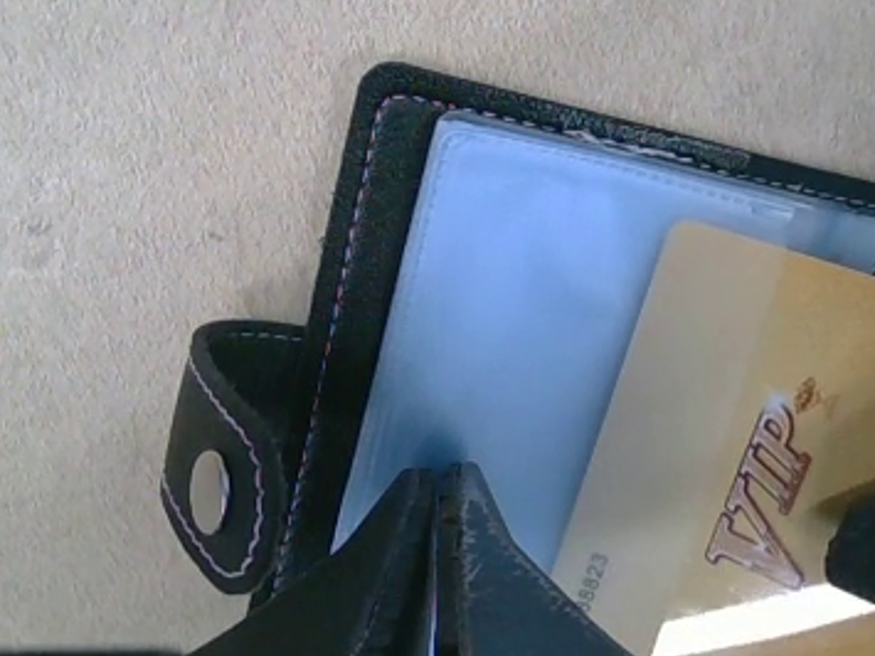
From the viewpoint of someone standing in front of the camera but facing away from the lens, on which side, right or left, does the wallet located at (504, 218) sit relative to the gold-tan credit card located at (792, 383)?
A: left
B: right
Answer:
A
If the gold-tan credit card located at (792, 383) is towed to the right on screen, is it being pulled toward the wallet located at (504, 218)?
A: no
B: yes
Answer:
A
